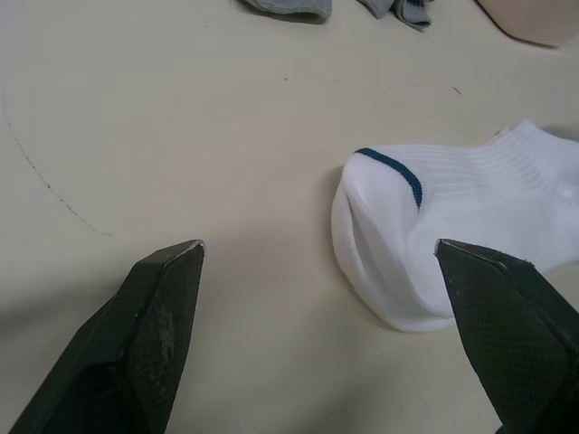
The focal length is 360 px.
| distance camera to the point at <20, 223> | 4 inches |
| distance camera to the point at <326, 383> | 4 inches |
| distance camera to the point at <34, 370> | 3 inches |
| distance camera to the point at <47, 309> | 4 inches |
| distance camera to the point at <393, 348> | 5 inches |
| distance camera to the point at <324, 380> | 4 inches |
